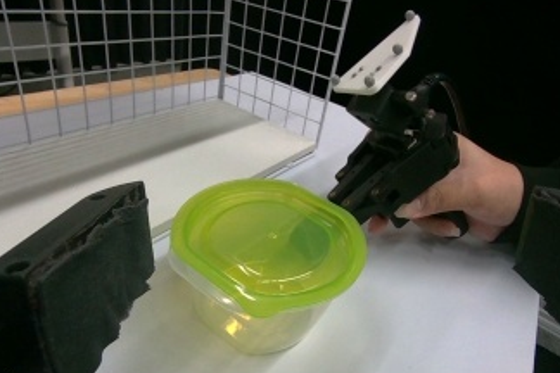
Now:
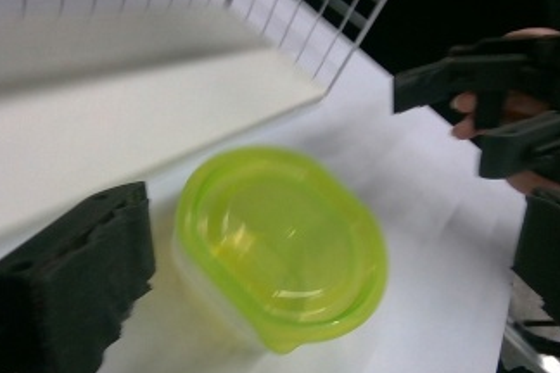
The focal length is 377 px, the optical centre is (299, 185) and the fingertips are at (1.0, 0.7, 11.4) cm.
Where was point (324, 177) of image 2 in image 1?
[299, 191]
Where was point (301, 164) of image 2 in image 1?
[278, 186]
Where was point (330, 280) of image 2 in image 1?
[312, 266]
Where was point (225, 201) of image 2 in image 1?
[214, 226]
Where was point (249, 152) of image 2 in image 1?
[229, 186]
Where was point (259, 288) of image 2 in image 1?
[248, 281]
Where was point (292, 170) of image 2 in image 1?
[270, 192]
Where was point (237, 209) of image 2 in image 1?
[226, 232]
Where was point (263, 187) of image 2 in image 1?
[248, 209]
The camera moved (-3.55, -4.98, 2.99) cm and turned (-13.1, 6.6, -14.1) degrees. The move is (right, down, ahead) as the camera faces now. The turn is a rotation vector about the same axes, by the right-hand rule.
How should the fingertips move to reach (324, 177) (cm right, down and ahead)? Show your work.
Match in image 1: (299, 191)
Lens distortion: small
With the camera's turn undone = (299, 191) rotated by (13.1, -6.6, 14.1) degrees = (264, 98)
Parallax in y = 98 - 177 = -79 px
Pixels from centre = 98 - 185 = -87 px
Depth = (focal length * move down - pixels from centre * move ahead) / parallax = (377 * (-4.98) - (-87) * 2.99) / (-79) = (-1877.46 - (-260.13)) / (-79) = -1617.33 / (-79) = 20.5 cm
Right of the camera = (x - centre x) * depth / focal length = (324 - 299) * 20.5 / 377 = 1.4 cm
Down from the camera = (y - centre y) * depth / focal length = (177 - 185) * 20.5 / 377 = -0.4 cm
From the fingertips = (right, down, depth) - fingertips = (1.4, -0.4, 20.5) - (1.0, 0.7, 11.4) = (0.4, -1.1, 9.1) cm
Between the fingers? no
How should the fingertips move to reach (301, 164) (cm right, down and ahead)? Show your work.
Match in image 1: (278, 186)
Lens distortion: small
With the camera's turn undone = (278, 186) rotated by (13.1, -6.6, 14.1) degrees = (244, 88)
Parallax in y = 88 - 164 = -76 px
Pixels from centre = 88 - 185 = -97 px
Depth = (focal length * move down - pixels from centre * move ahead) / parallax = (377 * (-4.98) - (-97) * 2.99) / (-76) = (-1877.46 - (-290.03)) / (-76) = -1587.43 / (-76) = 20.9 cm
Right of the camera = (x - centre x) * depth / focal length = (301 - 299) * 20.9 / 377 = 0.1 cm
Down from the camera = (y - centre y) * depth / focal length = (164 - 185) * 20.9 / 377 = -1.2 cm
From the fingertips = (right, down, depth) - fingertips = (0.1, -1.2, 20.9) - (1.0, 0.7, 11.4) = (-0.9, -1.9, 9.5) cm
Between the fingers? no
